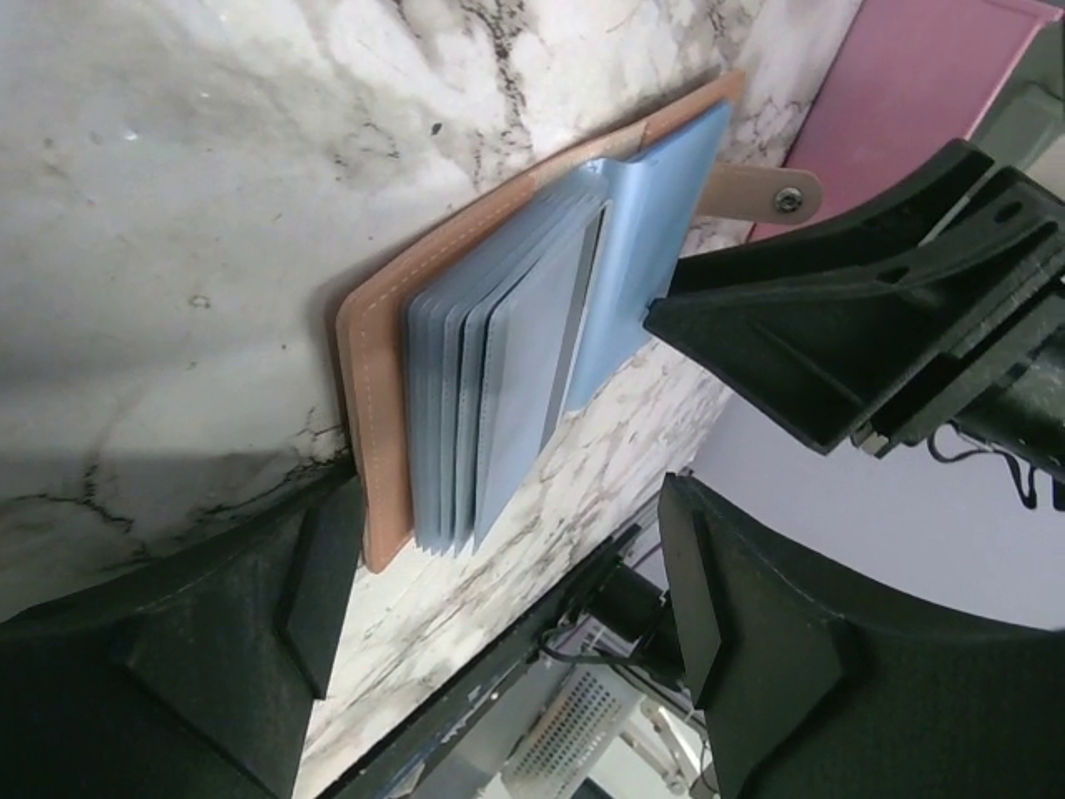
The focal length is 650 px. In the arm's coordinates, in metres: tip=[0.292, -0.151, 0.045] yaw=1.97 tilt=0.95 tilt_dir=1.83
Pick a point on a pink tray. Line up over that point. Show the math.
Pink tray: at (919, 74)
Where the gripper would land: (482, 473)
Offset right in the image ~ 0.294 m
Offset up in the image ~ -0.031 m, after correcting for the viewing angle (in raw pixels, the point is above the landing spot)
Image right, in the arm's axes = (cos(yaw), sin(yaw)) = (cos(1.97), sin(1.97)) = (-0.389, 0.921)
Image up, in the arm's axes = (-sin(yaw), cos(yaw)) = (-0.921, -0.389)
Move = offset right * image right + offset up * image up = 0.294 * (-0.389, 0.921) + (-0.031) * (-0.921, -0.389) = (-0.086, 0.283) m
Target = tip + move = (0.292, -0.151) + (-0.086, 0.283) = (0.206, 0.132) m
Distance to move = sqrt((-0.086)**2 + 0.283**2) = 0.296 m
Already lined up (within 0.02 m)? 0.296 >= 0.02, so no
